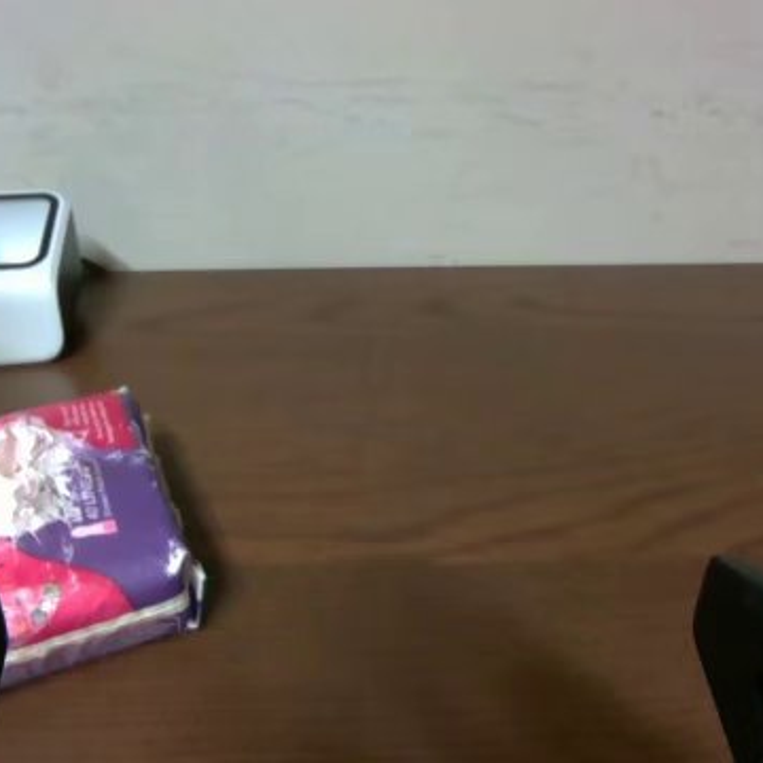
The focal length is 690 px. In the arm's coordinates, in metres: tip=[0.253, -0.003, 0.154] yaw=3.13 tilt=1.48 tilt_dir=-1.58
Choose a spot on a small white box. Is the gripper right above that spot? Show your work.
Small white box: pixel (1, 278)
Spot straight below the gripper: below the picture
Gap right in the picture: about -0.225 m
Gap up in the picture: about 0.352 m
Picture right, in the arm's axes = (cos(yaw), sin(yaw)) = (cos(3.13), sin(3.13)) = (-1.000, 0.012)
Picture up, in the arm's axes = (-sin(yaw), cos(yaw)) = (-0.012, -1.000)
Move = gap right * picture right + gap up * picture up = -0.225 * (-1.000, 0.012) + 0.352 * (-0.012, -1.000) = (0.221, -0.355) m
New position = tip + move = (0.253, -0.003) + (0.221, -0.355) = (0.474, -0.358) m
Length of the move = sqrt(0.221^2 + (-0.355)^2) = 0.418 m
Lined up (within 0.02 m)? 0.418 >= 0.02, so no
